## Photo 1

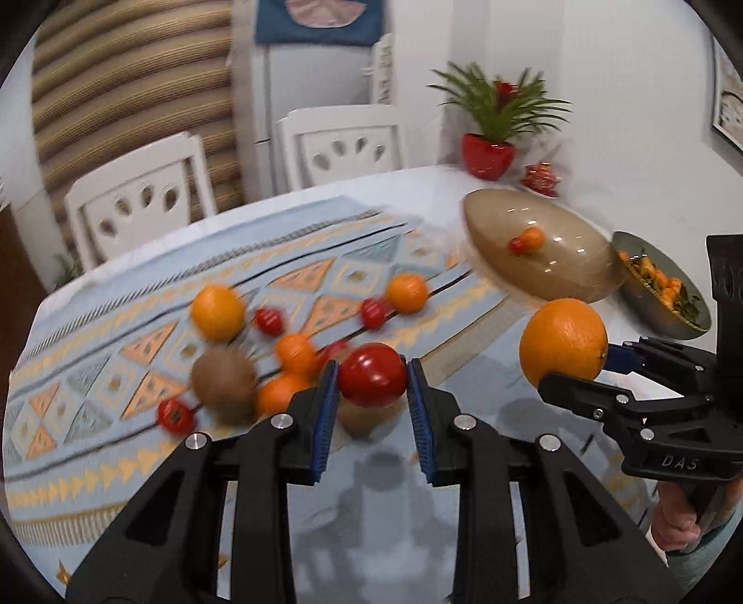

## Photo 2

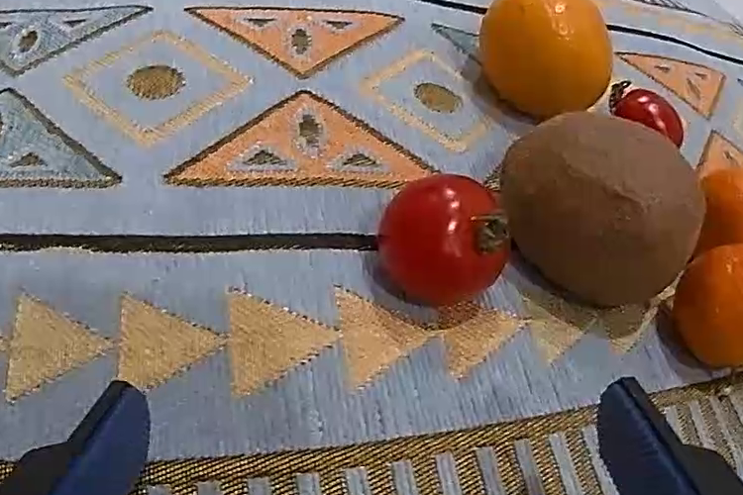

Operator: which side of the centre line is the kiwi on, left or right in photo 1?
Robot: Left
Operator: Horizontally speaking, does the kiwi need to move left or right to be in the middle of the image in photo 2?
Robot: Left
